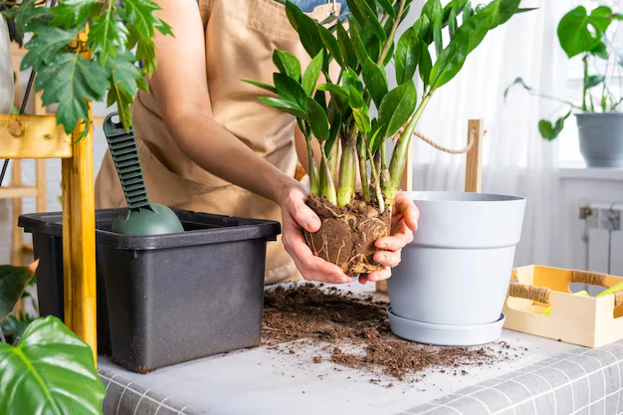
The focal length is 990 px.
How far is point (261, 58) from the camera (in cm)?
180.9
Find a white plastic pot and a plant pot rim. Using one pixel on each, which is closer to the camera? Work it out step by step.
White plastic pot: pixel (457, 266), depth ≈ 138.2 cm
Plant pot rim: pixel (461, 197), depth ≈ 153.5 cm
Compare the depths: 138.2 < 153.5
Answer: white plastic pot
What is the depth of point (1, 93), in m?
1.086
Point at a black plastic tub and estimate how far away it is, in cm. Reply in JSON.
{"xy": [168, 285], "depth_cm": 125.1}
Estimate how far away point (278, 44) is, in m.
1.829
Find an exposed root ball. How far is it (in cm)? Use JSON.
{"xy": [348, 234], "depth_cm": 133.5}
